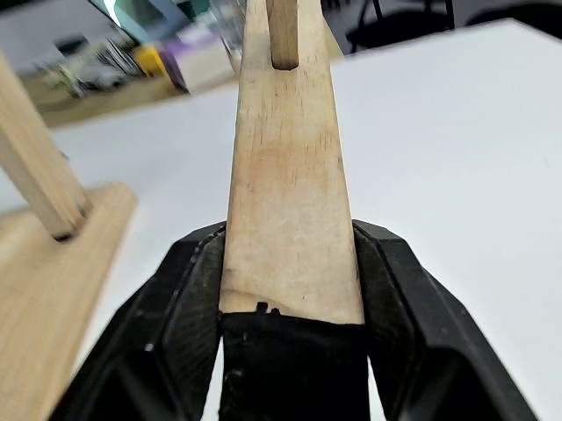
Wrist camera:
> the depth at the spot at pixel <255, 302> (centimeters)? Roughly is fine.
Approximately 7 cm
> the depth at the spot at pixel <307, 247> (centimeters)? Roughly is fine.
Approximately 8 cm
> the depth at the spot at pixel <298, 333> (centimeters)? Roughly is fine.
Approximately 7 cm
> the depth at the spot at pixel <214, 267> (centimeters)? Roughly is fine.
Approximately 7 cm
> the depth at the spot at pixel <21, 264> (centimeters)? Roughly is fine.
Approximately 20 cm
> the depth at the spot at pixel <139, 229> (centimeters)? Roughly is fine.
Approximately 23 cm
